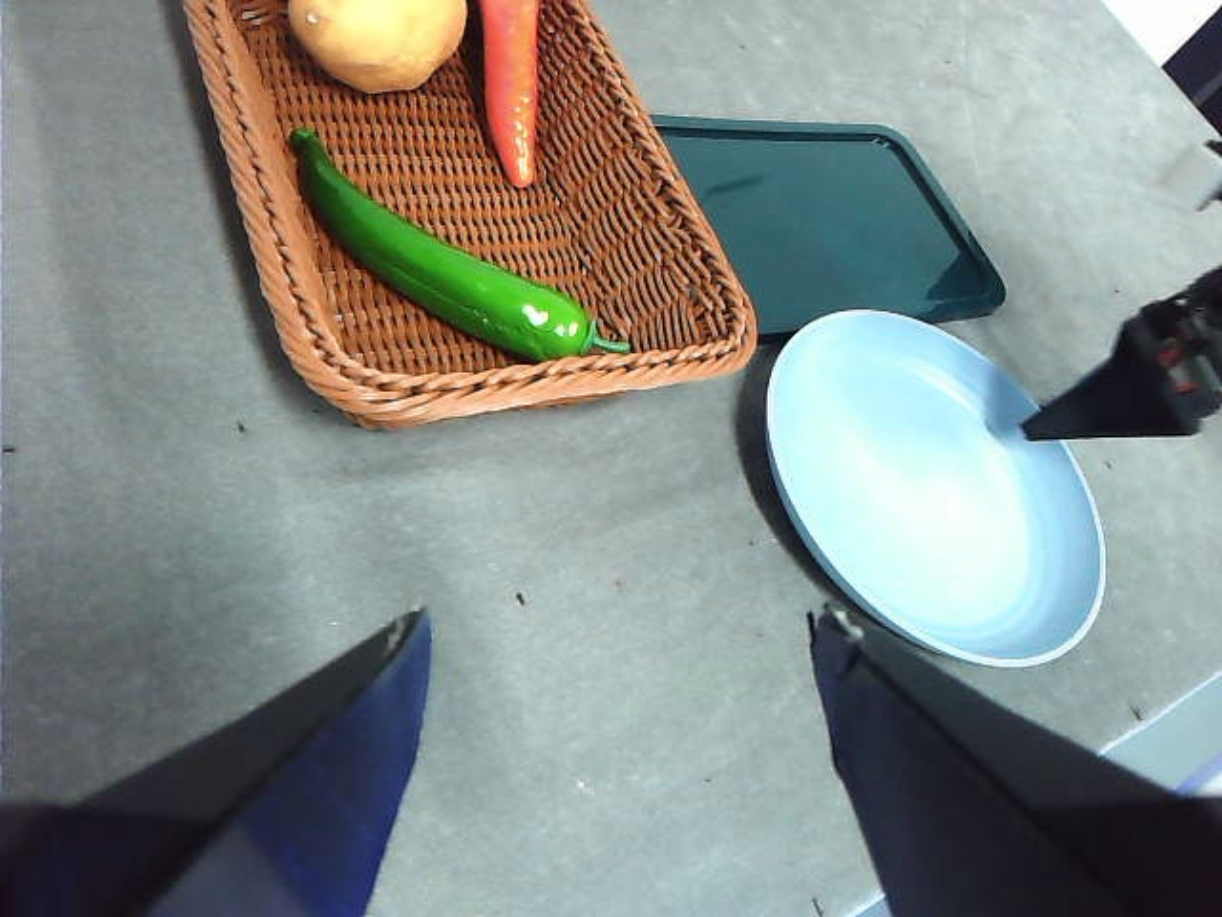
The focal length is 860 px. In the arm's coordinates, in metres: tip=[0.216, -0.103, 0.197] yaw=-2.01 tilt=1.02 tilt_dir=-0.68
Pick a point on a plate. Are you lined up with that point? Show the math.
Plate: at (957, 526)
Spot straight below the gripper: (416, 868)
Offset right in the image ≈ 0.255 m
Offset up in the image ≈ 0.179 m
Image right, in the arm's axes = (cos(yaw), sin(yaw)) = (cos(-2.01), sin(-2.01)) = (-0.425, -0.905)
Image up, in the arm's axes = (-sin(yaw), cos(yaw)) = (0.905, -0.425)
Move = offset right * image right + offset up * image up = 0.255 * (-0.425, -0.905) + 0.179 * (0.905, -0.425) = (0.054, -0.307) m
Target = tip + move = (0.216, -0.103) + (0.054, -0.307) = (0.270, -0.410) m
Length of the move = sqrt(0.054^2 + (-0.307)^2) = 0.312 m
Lined up (within 0.02 m)? 0.312 >= 0.02, so no
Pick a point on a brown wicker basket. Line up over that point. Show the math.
Brown wicker basket: at (608, 228)
Spot straight below the gripper: (416, 868)
Offset right in the image ≈ 0.048 m
Offset up in the image ≈ 0.280 m
Image right, in the arm's axes = (cos(yaw), sin(yaw)) = (cos(-2.01), sin(-2.01)) = (-0.425, -0.905)
Image up, in the arm's axes = (-sin(yaw), cos(yaw)) = (0.905, -0.425)
Move = offset right * image right + offset up * image up = 0.048 * (-0.425, -0.905) + 0.280 * (0.905, -0.425) = (0.233, -0.162) m
Target = tip + move = (0.216, -0.103) + (0.233, -0.162) = (0.449, -0.265) m
Length of the move = sqrt(0.233^2 + (-0.162)^2) = 0.284 m
Already lined up (within 0.02 m)? 0.284 >= 0.02, so no
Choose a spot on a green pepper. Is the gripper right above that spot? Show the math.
Green pepper: at (516, 314)
Spot straight below the gripper: (416, 868)
Offset right in the image ≈ 0.004 m
Offset up in the image ≈ 0.195 m
Image right, in the arm's axes = (cos(yaw), sin(yaw)) = (cos(-2.01), sin(-2.01)) = (-0.425, -0.905)
Image up, in the arm's axes = (-sin(yaw), cos(yaw)) = (0.905, -0.425)
Move = offset right * image right + offset up * image up = 0.004 * (-0.425, -0.905) + 0.195 * (0.905, -0.425) = (0.175, -0.086) m
Target = tip + move = (0.216, -0.103) + (0.175, -0.086) = (0.391, -0.189) m
Length of the move = sqrt(0.175^2 + (-0.086)^2) = 0.195 m
Lined up (within 0.02 m)? 0.195 >= 0.02, so no
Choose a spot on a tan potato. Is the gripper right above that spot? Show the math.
Tan potato: at (379, 46)
Spot straight below the gripper: (416, 868)
Offset right in the image ≈ -0.070 m
Offset up in the image ≈ 0.322 m
Image right, in the arm's axes = (cos(yaw), sin(yaw)) = (cos(-2.01), sin(-2.01)) = (-0.425, -0.905)
Image up, in the arm's axes = (-sin(yaw), cos(yaw)) = (0.905, -0.425)
Move = offset right * image right + offset up * image up = -0.070 * (-0.425, -0.905) + 0.322 * (0.905, -0.425) = (0.321, -0.073) m
Target = tip + move = (0.216, -0.103) + (0.321, -0.073) = (0.537, -0.176) m
Length of the move = sqrt(0.321^2 + (-0.073)^2) = 0.329 m
Lined up (within 0.02 m)? 0.329 >= 0.02, so no
